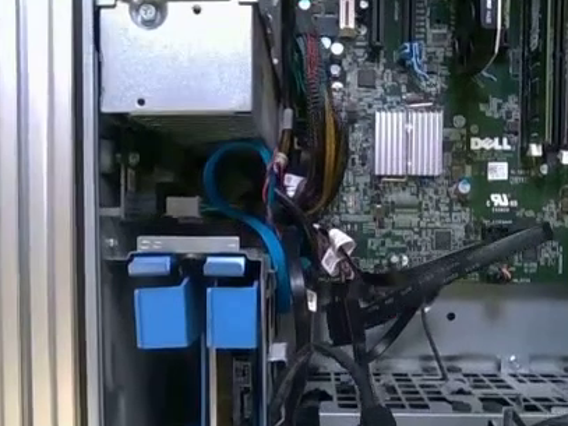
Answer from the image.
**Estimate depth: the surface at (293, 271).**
Roughly 10.5 inches.

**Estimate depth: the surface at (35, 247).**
Roughly 15.6 inches.

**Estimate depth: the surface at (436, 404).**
Roughly 11.8 inches.

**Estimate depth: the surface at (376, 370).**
Roughly 14.5 inches.

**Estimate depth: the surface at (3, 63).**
Roughly 15.9 inches.

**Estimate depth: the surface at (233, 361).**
Roughly 9.3 inches.

